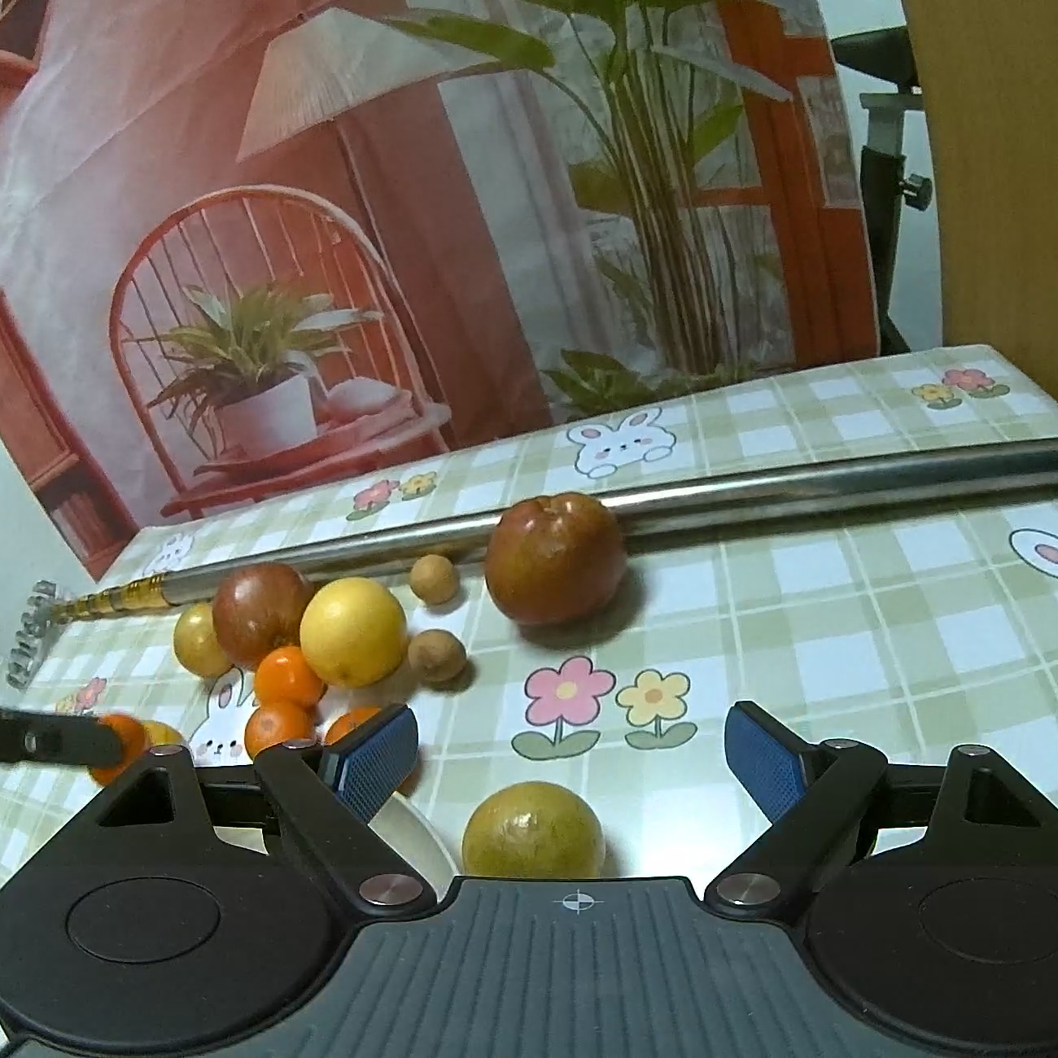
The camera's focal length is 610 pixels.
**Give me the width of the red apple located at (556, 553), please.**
6.7 centimeters

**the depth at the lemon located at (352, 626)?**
28.4 centimeters

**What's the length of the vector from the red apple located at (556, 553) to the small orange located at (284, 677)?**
16.0 centimeters

